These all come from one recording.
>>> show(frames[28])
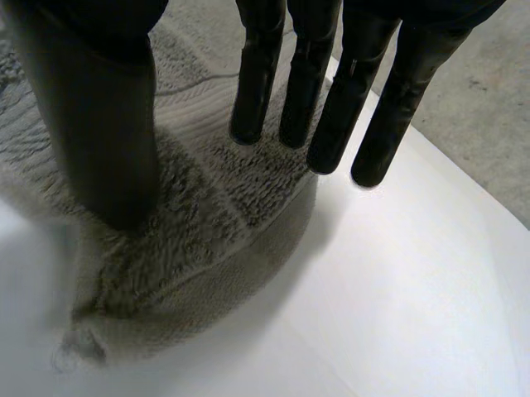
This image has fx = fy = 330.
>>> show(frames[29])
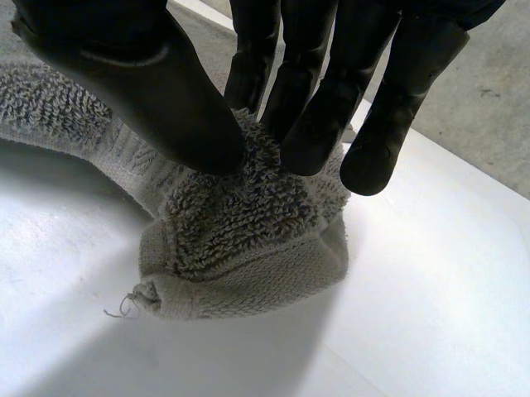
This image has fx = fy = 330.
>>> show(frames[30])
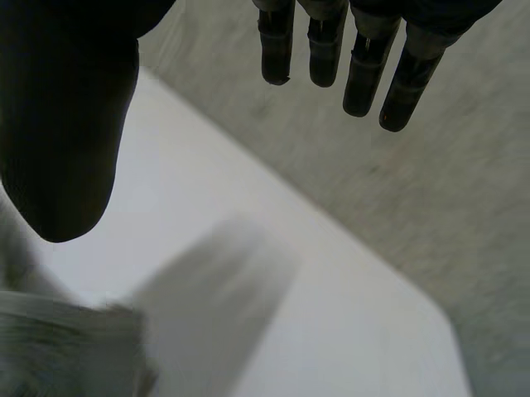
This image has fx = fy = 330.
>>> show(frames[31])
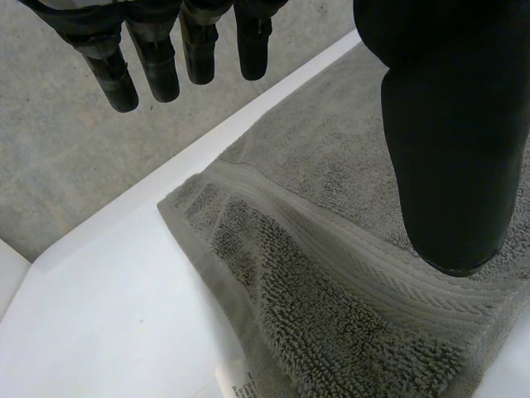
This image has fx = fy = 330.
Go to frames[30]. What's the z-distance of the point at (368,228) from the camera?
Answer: Roughly 0.536 m from the viewpoint.
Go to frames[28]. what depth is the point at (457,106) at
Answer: Roughly 0.536 m.
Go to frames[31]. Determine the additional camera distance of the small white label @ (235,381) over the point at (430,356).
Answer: 0.036 m, approximately.
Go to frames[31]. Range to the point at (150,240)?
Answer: It's 0.359 m away.
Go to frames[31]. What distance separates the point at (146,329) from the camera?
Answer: I'd estimate 0.237 m.
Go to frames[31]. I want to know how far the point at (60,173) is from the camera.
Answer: Depth: 0.596 m.
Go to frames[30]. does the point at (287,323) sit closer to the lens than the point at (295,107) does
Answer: yes
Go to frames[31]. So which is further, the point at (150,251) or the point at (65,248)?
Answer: The point at (65,248) is further.
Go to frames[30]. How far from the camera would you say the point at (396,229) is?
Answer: 0.520 m.
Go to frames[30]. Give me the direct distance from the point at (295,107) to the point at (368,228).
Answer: Around 0.228 m, point to point.
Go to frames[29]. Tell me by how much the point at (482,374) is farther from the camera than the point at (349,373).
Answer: The point at (482,374) is farther by 0.031 m.
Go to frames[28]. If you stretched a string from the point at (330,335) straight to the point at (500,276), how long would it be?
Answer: The distance is about 0.226 m.
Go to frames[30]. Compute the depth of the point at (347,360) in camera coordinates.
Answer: About 0.291 m.
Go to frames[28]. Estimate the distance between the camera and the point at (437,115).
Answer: Approximately 0.554 m.
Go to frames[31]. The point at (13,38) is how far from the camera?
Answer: Roughly 0.516 m from the viewpoint.
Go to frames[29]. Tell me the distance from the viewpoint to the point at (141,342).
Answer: Approximately 0.114 m.
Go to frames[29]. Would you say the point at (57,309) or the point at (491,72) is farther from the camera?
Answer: That would be the point at (491,72).
